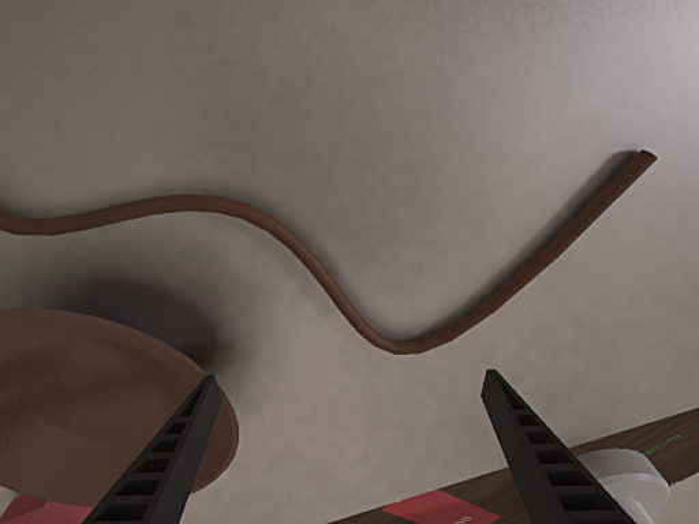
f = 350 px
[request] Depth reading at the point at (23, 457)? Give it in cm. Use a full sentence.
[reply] From the lens, the point at (23, 457) is about 19.2 cm away.
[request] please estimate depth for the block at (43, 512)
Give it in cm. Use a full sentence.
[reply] The distance between the lens and the block at (43, 512) is 21.5 cm.
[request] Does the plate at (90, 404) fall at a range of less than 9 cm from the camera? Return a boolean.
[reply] False
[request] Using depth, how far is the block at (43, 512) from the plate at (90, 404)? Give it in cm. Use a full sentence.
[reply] A straight line from the block at (43, 512) to the plate at (90, 404) would be 9.3 cm long.
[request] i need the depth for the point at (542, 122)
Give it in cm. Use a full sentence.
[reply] In this image, the depth of the point at (542, 122) is roughly 13.6 cm.
